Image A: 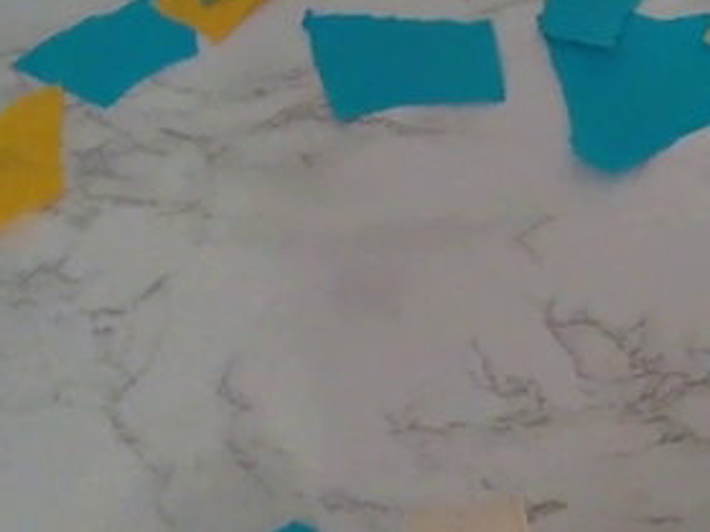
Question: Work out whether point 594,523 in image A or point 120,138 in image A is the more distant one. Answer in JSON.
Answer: {"estimate": "point 120,138 in image A"}

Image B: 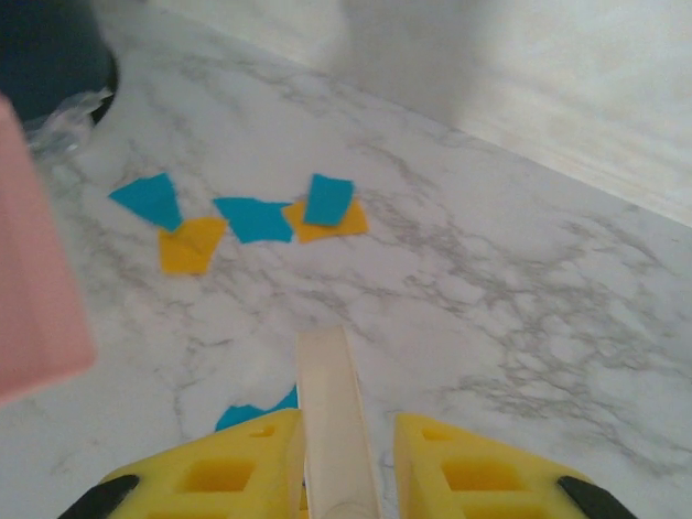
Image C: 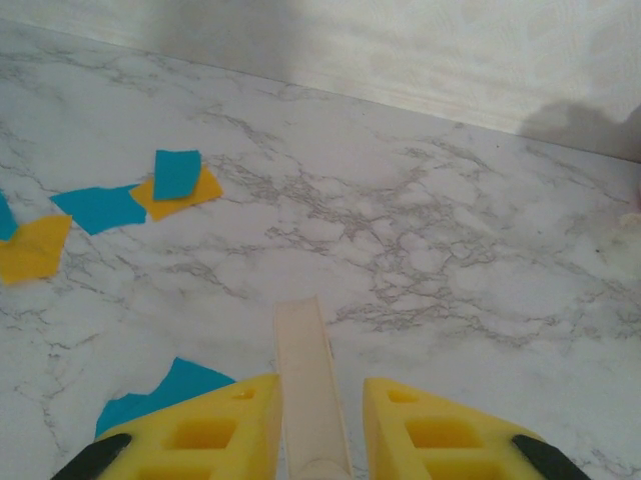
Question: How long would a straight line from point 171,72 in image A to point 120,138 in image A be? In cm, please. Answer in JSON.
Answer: {"estimate_cm": 3.1}

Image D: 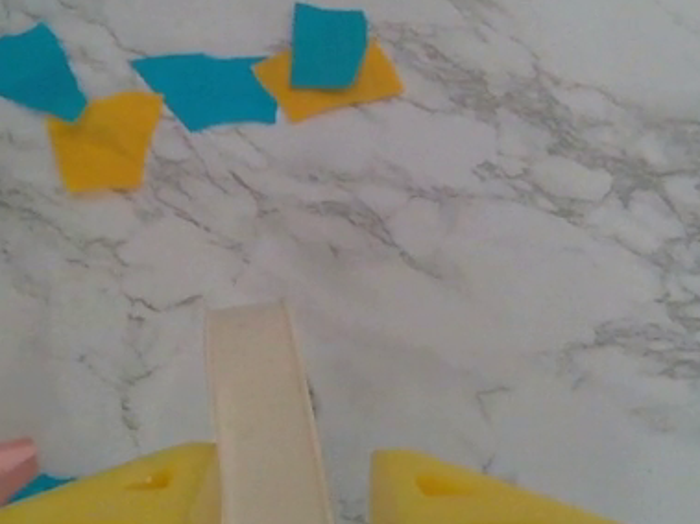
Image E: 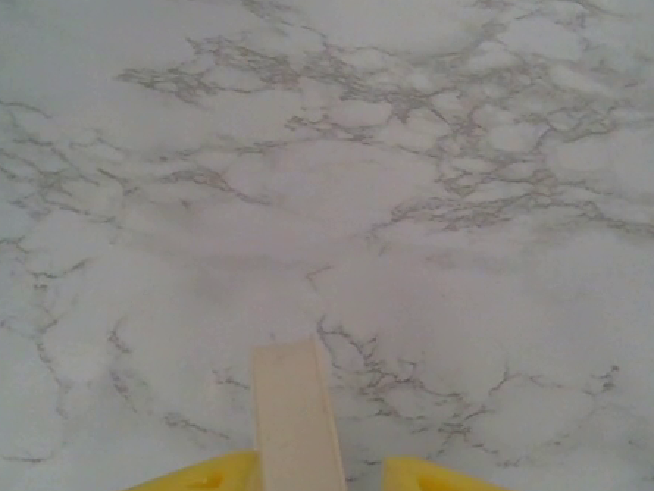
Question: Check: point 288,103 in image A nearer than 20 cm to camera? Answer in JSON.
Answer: {"estimate": false}

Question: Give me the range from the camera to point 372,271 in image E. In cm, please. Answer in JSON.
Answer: {"estimate_cm": 30.5}

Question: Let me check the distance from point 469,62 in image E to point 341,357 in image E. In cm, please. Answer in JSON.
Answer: {"estimate_cm": 22.8}

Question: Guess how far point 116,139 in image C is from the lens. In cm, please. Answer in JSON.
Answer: {"estimate_cm": 34.9}

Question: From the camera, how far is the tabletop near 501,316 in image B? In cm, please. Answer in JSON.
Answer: {"estimate_cm": 34.5}

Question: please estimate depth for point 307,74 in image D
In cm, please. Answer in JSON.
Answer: {"estimate_cm": 34.7}

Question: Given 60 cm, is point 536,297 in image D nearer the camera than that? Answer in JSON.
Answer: {"estimate": true}

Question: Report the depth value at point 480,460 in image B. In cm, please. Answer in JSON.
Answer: {"estimate_cm": 6.9}

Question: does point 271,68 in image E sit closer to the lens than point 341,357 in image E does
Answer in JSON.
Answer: {"estimate": false}

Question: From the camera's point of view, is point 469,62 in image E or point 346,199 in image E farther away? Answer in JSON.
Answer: {"estimate": "point 469,62 in image E"}

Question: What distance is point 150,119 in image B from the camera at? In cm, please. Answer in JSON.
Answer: {"estimate_cm": 39.5}

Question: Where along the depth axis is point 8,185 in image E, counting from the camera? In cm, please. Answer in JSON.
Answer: {"estimate_cm": 32.5}

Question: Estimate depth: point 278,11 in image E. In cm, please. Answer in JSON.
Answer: {"estimate_cm": 41.2}

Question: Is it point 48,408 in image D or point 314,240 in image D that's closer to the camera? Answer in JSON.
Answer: {"estimate": "point 48,408 in image D"}

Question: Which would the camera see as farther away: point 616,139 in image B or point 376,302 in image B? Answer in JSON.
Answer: {"estimate": "point 616,139 in image B"}

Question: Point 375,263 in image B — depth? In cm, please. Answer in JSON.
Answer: {"estimate_cm": 35.2}

